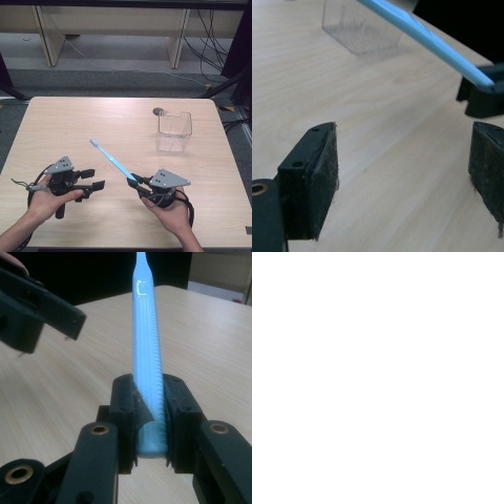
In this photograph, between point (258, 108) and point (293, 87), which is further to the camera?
point (293, 87)

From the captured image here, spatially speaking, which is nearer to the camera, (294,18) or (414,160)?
(414,160)

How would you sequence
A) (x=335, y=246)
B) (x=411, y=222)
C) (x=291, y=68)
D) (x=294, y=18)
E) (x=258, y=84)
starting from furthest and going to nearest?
(x=294, y=18) > (x=291, y=68) > (x=258, y=84) > (x=411, y=222) > (x=335, y=246)

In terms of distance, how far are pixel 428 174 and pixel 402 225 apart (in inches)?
2.38

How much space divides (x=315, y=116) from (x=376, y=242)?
0.125 m

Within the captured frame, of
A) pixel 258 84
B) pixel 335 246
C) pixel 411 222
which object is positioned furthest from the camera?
pixel 258 84

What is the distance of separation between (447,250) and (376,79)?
20.9 cm

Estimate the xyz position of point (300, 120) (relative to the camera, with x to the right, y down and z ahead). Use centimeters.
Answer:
(-7.1, -0.5, 23.1)

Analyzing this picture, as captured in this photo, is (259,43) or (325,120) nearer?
(325,120)

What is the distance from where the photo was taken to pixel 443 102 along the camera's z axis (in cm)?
33.4

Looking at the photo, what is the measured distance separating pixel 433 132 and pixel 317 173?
0.728ft

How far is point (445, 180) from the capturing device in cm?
23.7

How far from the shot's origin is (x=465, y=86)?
174 mm

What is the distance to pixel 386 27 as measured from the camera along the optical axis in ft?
1.139

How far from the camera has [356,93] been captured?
0.941 feet

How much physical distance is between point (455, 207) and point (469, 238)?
2.7 cm

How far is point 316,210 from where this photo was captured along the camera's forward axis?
0.074 metres

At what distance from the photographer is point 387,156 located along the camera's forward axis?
0.770 ft

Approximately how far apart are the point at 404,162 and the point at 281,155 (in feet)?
0.355

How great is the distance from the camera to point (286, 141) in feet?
0.689

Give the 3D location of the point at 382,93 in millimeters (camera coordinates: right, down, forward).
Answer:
(6, -40, 304)

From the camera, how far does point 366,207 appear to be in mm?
191

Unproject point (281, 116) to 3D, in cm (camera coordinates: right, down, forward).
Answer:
(-8.6, -0.8, 22.7)
